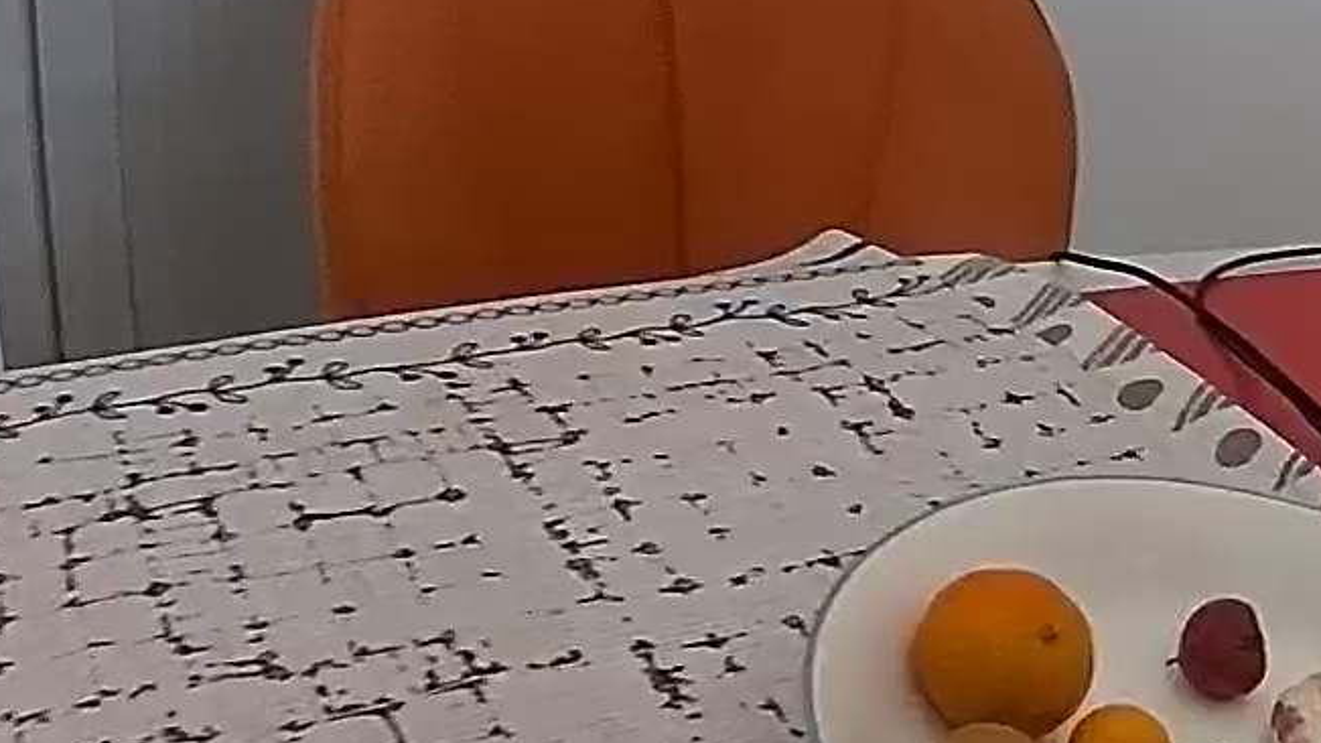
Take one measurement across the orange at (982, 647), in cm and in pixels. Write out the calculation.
Actual span ≈ 4.2 cm
Edge pixels: (912, 640), (1092, 658)
Span in the image = √((1092 − 912)² + (658 − 640)²) = 181 px
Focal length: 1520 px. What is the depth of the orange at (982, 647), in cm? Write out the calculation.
Distance = focal length × actual span / span in the image = 1520 × 4.2 / 181 = 35.3 cm
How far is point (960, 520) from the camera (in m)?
0.376
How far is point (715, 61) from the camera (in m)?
0.855
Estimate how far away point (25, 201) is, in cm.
158.2
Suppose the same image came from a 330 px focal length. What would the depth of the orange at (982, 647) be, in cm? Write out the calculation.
Distance = focal length × actual span / span in the image = 330 × 4.2 / 181 = 7.7 cm
